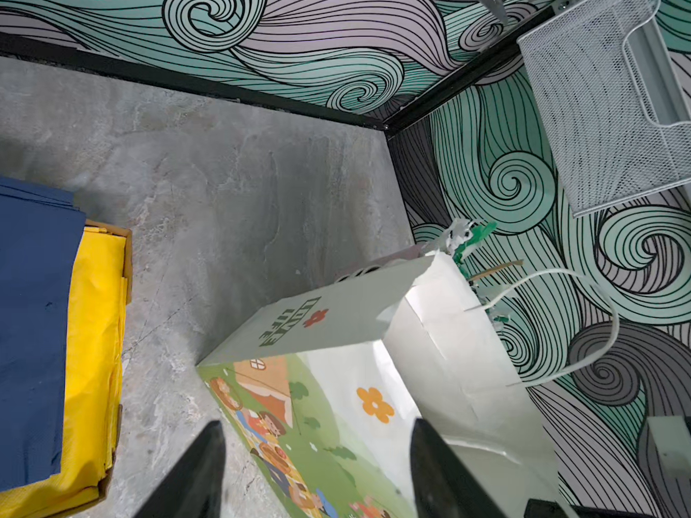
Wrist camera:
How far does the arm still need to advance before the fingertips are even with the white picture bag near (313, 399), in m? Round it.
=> About 0.12 m along the axis.
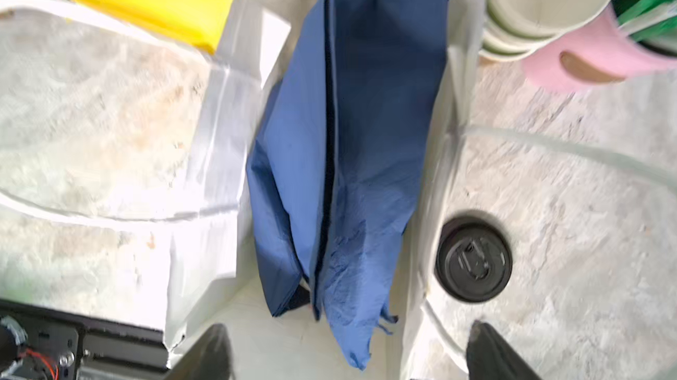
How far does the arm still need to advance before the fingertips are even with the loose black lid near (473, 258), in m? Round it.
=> About 0.23 m along the axis.
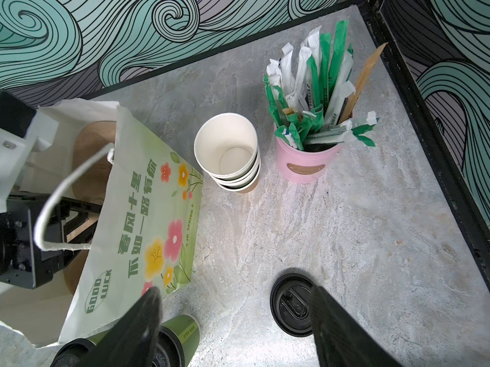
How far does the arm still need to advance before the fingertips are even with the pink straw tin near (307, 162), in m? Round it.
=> About 0.22 m along the axis.
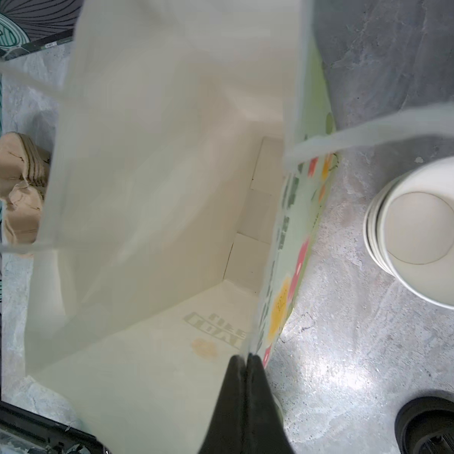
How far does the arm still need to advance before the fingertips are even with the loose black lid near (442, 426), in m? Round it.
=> About 0.09 m along the axis.
